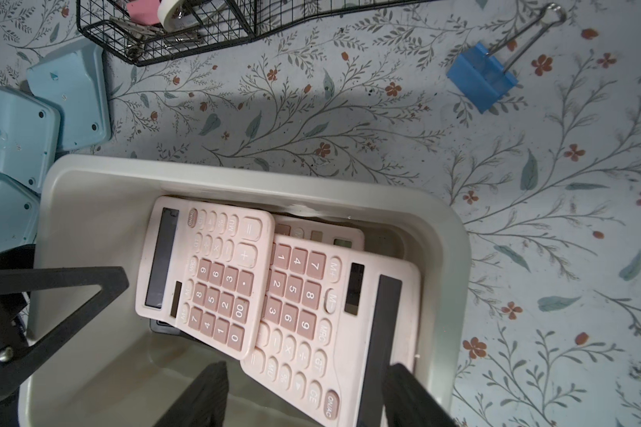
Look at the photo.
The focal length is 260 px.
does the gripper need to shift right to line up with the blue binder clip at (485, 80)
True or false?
true
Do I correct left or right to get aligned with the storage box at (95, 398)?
left
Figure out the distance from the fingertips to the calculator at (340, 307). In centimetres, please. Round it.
9
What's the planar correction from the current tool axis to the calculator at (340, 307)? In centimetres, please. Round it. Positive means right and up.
(2, -4)
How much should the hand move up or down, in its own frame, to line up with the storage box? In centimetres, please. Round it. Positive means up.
-14
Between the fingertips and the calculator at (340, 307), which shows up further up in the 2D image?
the calculator at (340, 307)
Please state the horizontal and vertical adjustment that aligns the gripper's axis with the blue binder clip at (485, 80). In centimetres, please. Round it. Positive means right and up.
(16, 9)
